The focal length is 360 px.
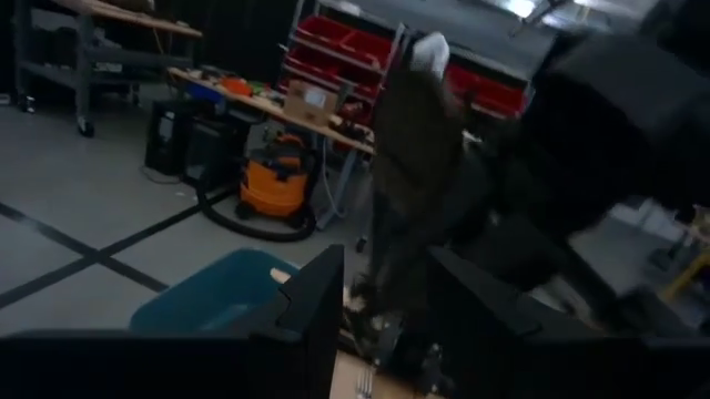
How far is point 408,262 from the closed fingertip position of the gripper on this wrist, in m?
0.045

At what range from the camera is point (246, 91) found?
2783 mm

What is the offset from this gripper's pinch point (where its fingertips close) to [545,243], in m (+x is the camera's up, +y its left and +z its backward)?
(0.003, -0.065, -0.033)

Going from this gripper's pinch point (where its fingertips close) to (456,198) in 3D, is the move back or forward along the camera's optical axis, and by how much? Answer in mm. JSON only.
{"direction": "forward", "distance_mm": 51}

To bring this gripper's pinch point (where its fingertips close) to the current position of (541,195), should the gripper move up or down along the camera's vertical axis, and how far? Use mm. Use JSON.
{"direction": "up", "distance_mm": 22}

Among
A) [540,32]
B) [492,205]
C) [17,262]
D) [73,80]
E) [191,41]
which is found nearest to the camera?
[492,205]

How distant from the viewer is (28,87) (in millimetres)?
2978

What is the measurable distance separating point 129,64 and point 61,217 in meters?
1.823

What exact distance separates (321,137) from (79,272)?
1.843 meters

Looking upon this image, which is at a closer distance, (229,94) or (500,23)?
(229,94)

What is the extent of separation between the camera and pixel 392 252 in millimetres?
155

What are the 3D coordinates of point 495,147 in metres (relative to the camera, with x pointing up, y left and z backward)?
(0.026, -0.066, -0.172)

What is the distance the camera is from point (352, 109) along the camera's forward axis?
281.9 centimetres

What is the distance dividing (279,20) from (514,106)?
2.700 metres

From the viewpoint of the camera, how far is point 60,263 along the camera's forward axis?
66.31 inches

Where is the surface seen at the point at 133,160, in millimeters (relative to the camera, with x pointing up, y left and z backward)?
(345, 1791, -2853)

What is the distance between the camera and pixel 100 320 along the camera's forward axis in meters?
1.485

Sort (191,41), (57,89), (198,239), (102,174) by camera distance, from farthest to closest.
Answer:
(191,41)
(57,89)
(102,174)
(198,239)

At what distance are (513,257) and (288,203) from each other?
2.624 m

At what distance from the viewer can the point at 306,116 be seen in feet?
8.719

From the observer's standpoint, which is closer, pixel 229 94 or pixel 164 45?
pixel 229 94

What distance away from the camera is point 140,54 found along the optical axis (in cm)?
314.2

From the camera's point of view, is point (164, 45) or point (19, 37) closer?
point (19, 37)

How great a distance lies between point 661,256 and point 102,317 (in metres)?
5.170

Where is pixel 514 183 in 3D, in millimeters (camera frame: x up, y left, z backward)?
(9, -72, -164)

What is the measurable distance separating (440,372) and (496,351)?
66.0 centimetres

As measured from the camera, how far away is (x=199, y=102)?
301.1cm
